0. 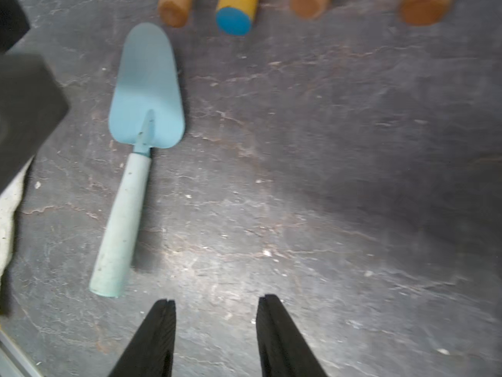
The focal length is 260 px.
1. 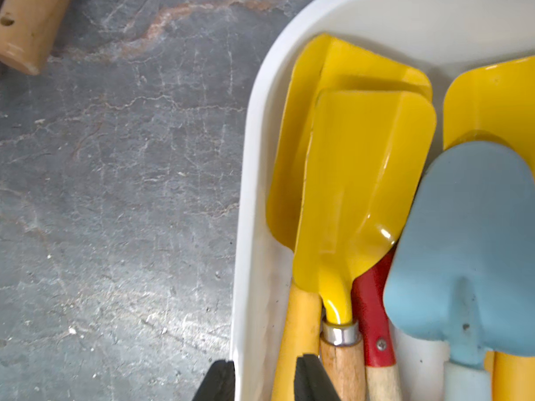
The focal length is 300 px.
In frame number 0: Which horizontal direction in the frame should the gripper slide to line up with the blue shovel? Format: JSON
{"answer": "left"}
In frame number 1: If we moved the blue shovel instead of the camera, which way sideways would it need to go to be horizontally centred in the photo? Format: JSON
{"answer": "left"}
